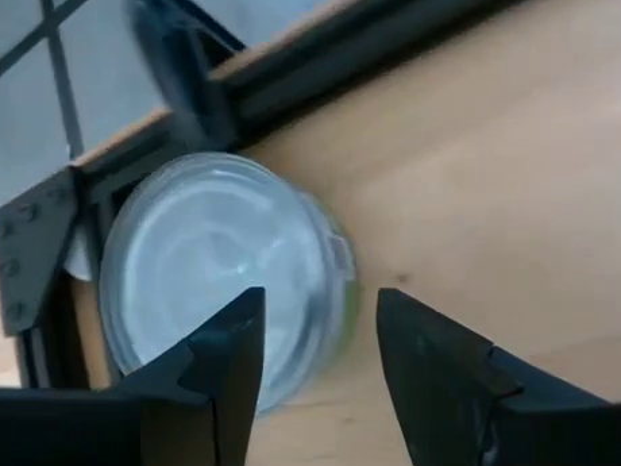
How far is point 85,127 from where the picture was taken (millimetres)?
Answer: Maybe 1129 millimetres.
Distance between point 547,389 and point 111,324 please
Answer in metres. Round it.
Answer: Close to 0.13 metres.
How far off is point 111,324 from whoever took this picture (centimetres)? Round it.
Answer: Around 15 centimetres.
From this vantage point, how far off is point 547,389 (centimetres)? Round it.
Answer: It's 6 centimetres away.
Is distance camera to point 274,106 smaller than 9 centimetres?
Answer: no
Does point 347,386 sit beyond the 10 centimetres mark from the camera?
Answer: yes
